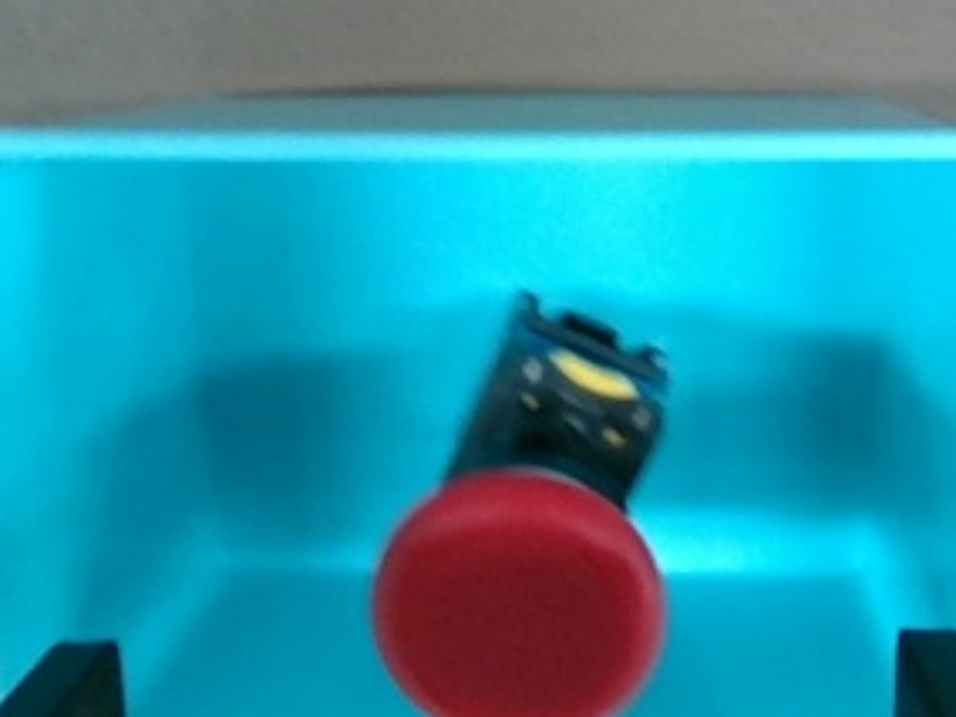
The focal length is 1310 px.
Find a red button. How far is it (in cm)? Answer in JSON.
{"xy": [516, 597], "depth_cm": 16.5}
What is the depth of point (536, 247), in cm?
23.6
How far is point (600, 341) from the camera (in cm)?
23.2
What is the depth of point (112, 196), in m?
0.210
